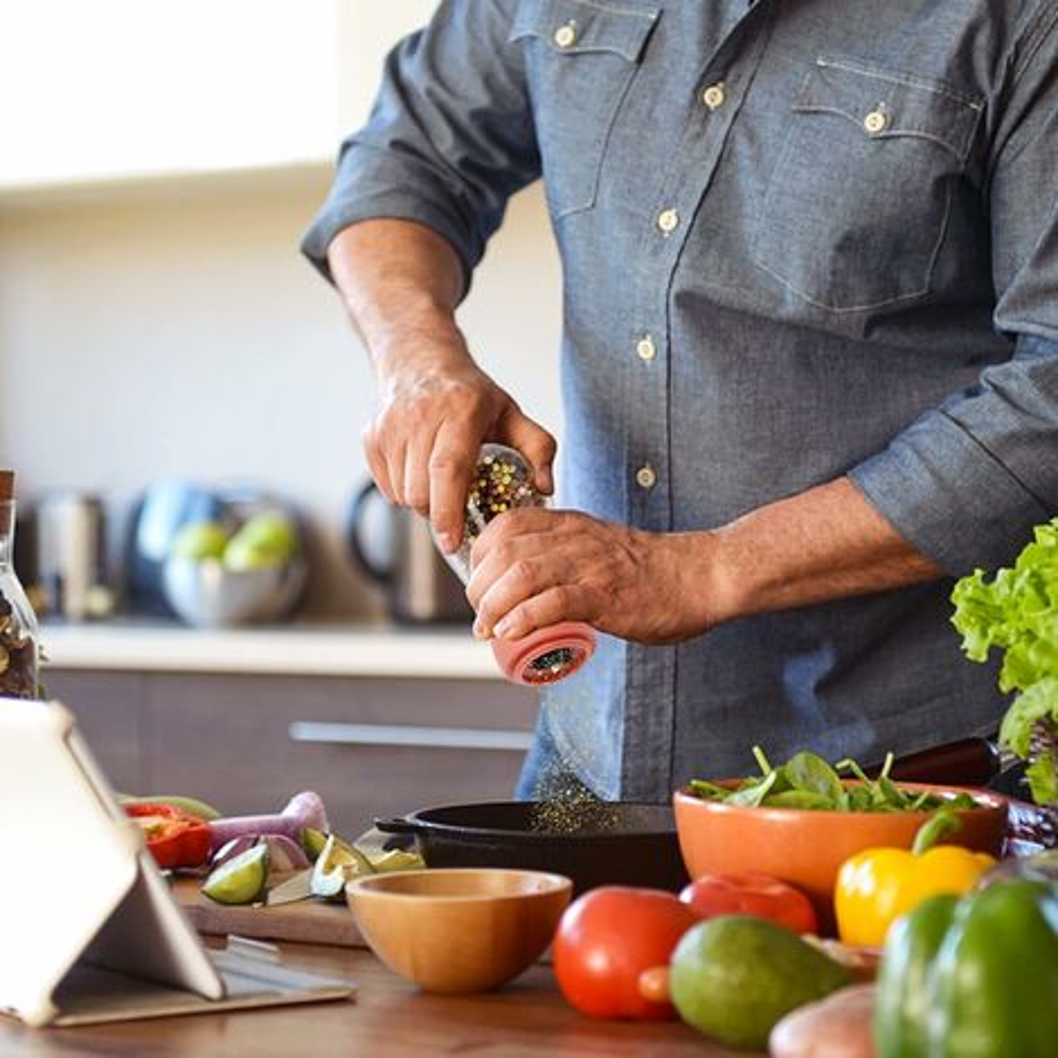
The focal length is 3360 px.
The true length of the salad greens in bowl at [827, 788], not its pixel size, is 0.20m.
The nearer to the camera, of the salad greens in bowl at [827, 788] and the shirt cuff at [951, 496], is the salad greens in bowl.
